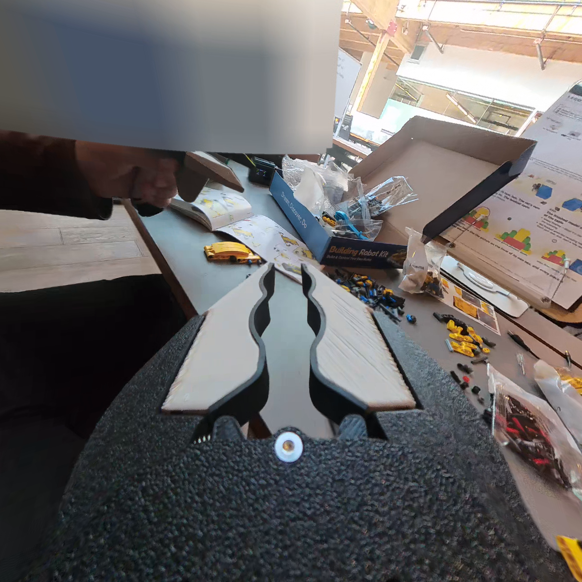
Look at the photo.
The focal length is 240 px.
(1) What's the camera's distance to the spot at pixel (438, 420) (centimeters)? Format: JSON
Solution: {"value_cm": 6.1}
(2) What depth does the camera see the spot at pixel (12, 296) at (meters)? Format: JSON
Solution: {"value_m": 0.306}
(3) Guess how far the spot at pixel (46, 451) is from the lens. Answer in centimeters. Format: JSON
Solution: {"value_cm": 19.8}
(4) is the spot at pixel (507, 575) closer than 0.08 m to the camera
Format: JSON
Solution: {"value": true}
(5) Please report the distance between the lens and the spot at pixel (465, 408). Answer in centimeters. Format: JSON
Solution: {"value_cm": 6.3}
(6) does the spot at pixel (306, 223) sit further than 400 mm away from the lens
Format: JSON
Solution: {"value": true}
